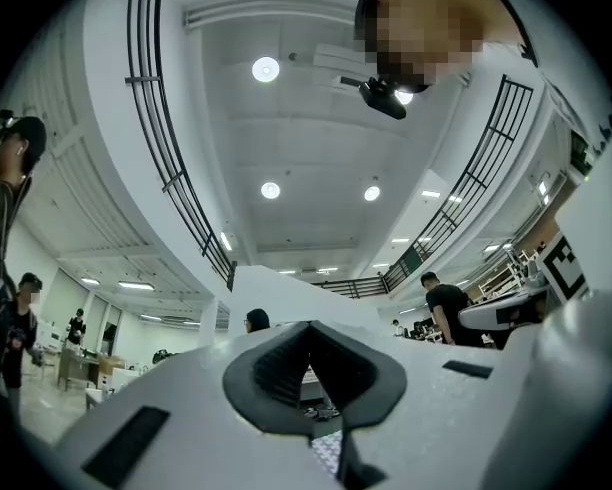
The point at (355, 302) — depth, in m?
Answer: 4.044
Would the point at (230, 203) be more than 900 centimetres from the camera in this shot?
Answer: nope
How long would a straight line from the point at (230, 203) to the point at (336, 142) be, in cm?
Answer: 373.9
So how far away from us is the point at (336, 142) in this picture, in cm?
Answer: 413.4
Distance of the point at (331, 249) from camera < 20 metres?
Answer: yep
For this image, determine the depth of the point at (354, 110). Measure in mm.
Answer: 3408
